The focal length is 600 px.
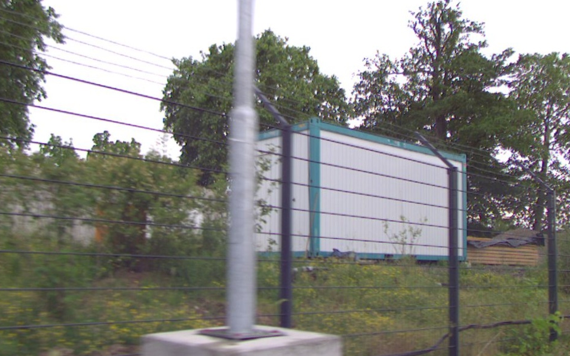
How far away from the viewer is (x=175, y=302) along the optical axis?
7286 mm

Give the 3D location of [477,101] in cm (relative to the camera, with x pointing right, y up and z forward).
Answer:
(1841, 691, 6010)

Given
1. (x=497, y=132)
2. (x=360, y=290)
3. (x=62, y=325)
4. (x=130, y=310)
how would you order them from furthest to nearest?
(x=497, y=132) > (x=360, y=290) > (x=130, y=310) > (x=62, y=325)

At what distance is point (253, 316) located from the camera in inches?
296

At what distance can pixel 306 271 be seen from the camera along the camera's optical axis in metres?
10.1

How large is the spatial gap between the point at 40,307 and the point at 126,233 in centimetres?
292

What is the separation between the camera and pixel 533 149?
5177 cm

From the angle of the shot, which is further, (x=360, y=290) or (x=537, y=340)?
(x=360, y=290)

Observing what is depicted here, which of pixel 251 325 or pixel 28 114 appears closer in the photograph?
pixel 251 325

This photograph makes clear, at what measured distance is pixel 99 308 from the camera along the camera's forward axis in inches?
230

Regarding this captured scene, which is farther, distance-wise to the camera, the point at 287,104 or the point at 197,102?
the point at 287,104

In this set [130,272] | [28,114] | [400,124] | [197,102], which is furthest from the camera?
[400,124]

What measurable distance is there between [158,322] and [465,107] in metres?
54.5

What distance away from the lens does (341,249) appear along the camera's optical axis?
1190 centimetres

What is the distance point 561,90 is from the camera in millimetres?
59241

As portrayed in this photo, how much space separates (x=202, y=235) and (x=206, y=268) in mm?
858

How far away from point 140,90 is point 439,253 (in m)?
12.8

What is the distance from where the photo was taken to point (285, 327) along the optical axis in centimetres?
721

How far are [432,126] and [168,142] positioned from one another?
174ft

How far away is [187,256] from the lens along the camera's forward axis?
27.5 feet

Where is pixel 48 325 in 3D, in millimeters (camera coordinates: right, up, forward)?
(-2000, -1197, 4894)

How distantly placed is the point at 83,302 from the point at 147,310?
683 millimetres

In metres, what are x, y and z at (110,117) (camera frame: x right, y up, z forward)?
(-1.07, 0.35, 3.68)
